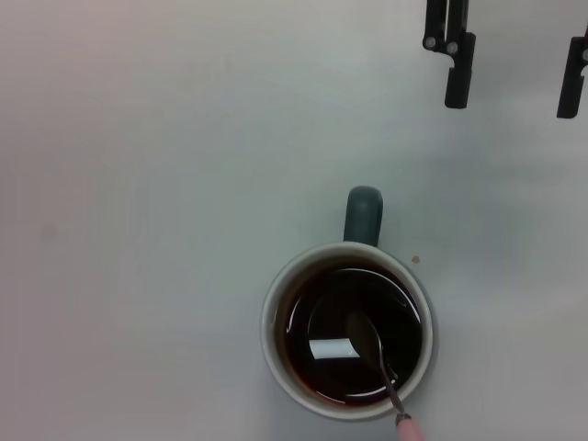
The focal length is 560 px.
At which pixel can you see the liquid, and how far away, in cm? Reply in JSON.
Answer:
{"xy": [329, 310], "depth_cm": 31.0}

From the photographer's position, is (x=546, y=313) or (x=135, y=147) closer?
(x=546, y=313)

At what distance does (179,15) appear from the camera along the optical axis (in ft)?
1.337

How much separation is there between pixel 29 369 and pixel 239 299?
148 millimetres

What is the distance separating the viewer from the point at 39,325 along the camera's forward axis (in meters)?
0.378

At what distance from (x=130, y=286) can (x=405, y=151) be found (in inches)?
7.90

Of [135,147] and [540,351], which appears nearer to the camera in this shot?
[540,351]

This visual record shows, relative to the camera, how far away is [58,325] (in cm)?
37.5

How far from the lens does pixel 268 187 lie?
1.212 ft

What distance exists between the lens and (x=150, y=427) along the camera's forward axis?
35.1cm

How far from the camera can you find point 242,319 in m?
0.355

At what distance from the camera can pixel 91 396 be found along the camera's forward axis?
362 mm

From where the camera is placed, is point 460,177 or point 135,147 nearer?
point 460,177

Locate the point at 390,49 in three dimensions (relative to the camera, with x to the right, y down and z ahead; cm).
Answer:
(6.8, -11.5, 37.4)

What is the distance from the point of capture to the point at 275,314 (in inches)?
10.70

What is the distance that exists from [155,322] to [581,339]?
0.255 metres

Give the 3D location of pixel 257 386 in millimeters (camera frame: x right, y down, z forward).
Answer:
(-18, 101, 345)

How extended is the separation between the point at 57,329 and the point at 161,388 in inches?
3.26
